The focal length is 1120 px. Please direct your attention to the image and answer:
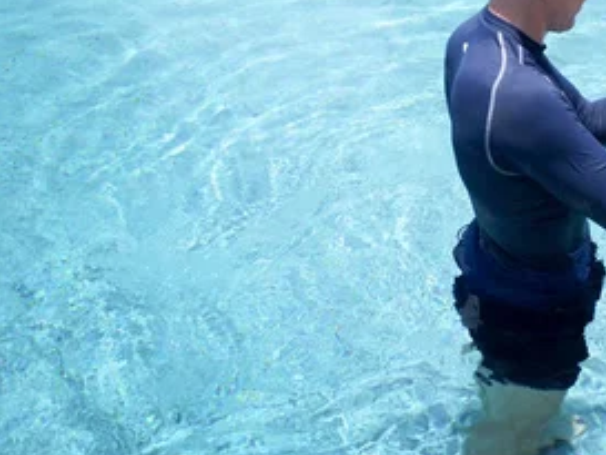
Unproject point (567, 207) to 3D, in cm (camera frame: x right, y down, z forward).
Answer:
(69, -5, 290)

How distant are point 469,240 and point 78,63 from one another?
377 cm

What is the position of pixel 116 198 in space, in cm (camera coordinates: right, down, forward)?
(-87, -14, 524)

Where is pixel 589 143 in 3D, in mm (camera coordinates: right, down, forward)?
(678, -200, 2618)

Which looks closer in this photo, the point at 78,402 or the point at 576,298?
the point at 576,298

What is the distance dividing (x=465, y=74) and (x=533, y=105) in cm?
23

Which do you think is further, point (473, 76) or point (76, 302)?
point (76, 302)

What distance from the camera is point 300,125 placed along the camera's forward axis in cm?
570

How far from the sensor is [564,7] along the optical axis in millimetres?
2795

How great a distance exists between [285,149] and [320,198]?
1.55 ft

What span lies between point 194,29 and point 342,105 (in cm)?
136

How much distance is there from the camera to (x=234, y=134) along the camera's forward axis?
5657 mm

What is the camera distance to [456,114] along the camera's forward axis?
9.23 feet

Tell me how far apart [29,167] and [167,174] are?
683mm

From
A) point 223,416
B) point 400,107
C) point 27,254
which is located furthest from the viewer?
point 400,107

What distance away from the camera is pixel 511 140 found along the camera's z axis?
8.73 ft

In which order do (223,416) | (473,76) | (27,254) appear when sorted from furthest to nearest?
(27,254) → (223,416) → (473,76)

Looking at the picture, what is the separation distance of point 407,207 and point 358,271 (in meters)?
0.52

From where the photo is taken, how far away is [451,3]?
6913 mm

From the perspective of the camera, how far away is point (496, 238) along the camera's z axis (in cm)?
306

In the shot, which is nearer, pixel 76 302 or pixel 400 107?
pixel 76 302

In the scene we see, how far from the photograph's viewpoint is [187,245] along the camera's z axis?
16.1 ft

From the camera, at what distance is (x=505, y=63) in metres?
2.69
